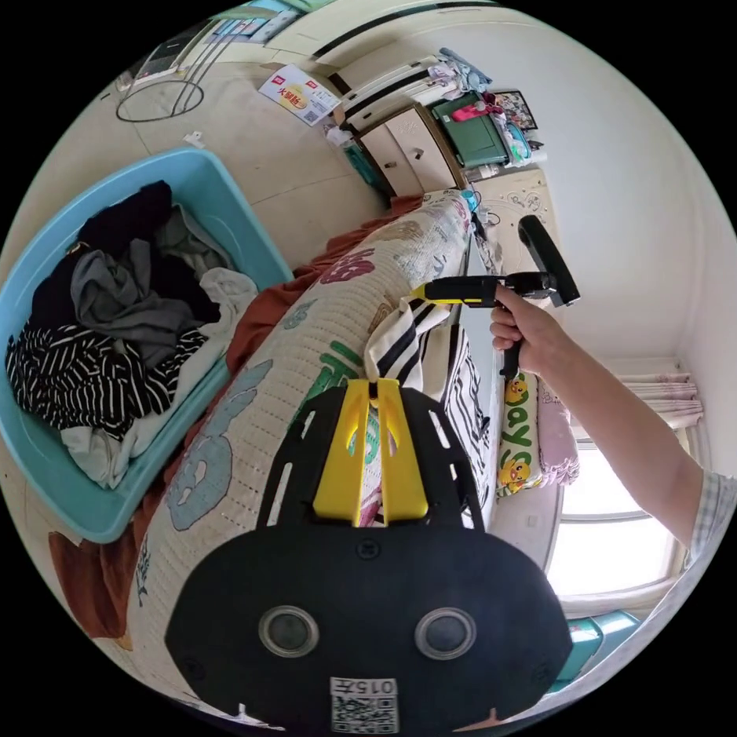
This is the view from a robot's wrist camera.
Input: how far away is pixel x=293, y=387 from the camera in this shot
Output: ~227 mm.
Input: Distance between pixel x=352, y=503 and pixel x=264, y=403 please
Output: ~185 mm.
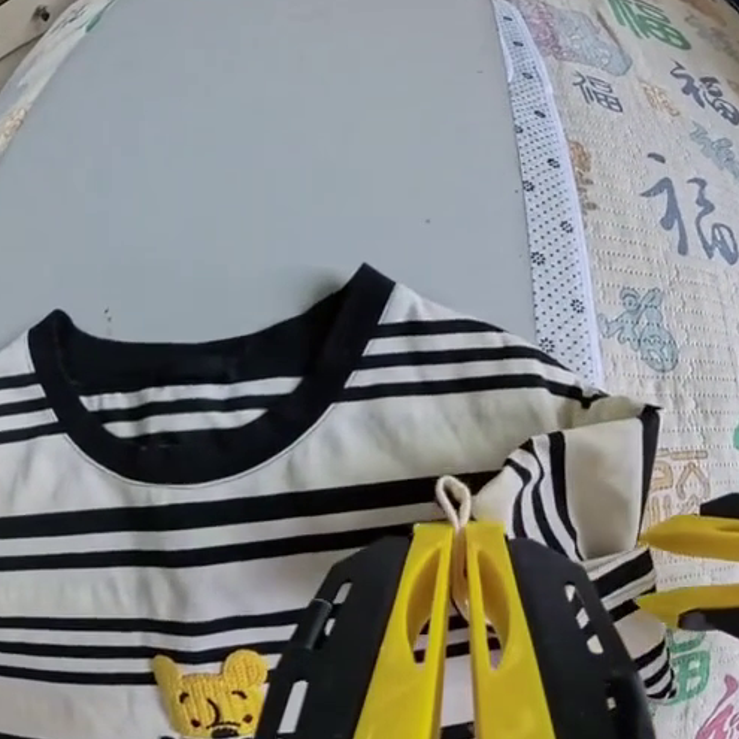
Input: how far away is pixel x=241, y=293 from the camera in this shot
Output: ~227 mm.
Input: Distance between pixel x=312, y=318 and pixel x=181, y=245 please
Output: ~95 mm.
